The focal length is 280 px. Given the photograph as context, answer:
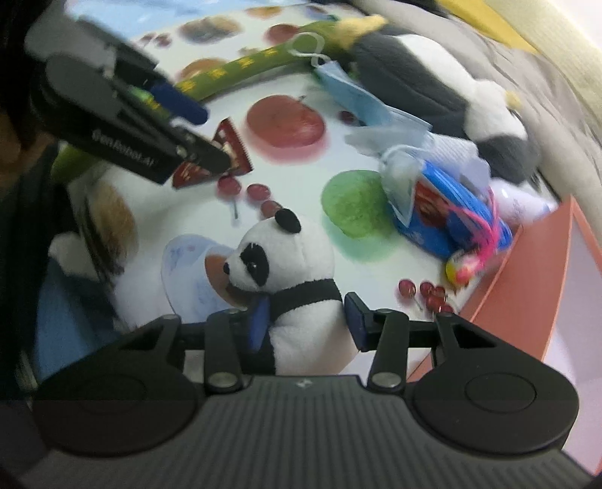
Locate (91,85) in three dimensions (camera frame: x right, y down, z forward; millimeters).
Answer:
(-99, -69, 88)

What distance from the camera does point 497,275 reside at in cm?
23.6

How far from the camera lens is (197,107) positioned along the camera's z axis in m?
0.198

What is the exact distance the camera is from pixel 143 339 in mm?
70

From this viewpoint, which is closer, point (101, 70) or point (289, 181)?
point (101, 70)

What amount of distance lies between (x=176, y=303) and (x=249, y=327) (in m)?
0.124

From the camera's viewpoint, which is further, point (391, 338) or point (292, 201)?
point (292, 201)

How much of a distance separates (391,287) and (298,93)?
0.812ft

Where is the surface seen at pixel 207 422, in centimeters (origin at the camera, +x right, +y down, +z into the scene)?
(-1.9, 3.6, 4.2)

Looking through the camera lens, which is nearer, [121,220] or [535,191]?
[121,220]

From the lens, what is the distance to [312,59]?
31.1 centimetres

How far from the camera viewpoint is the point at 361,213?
0.259 meters

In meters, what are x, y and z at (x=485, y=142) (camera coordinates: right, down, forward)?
(0.217, -0.108, 0.274)

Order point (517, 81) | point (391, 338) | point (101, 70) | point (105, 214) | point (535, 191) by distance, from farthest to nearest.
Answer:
point (517, 81), point (535, 191), point (105, 214), point (101, 70), point (391, 338)

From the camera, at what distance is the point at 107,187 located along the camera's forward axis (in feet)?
0.669

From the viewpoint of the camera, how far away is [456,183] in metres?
0.208

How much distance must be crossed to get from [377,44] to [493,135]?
6.81 inches

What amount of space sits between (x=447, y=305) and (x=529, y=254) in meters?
0.101

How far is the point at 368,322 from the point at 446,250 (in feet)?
0.645

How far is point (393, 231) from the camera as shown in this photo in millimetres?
261

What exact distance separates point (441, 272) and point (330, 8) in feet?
1.966

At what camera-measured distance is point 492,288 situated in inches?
8.84

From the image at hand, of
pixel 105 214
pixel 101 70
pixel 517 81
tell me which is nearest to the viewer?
pixel 101 70
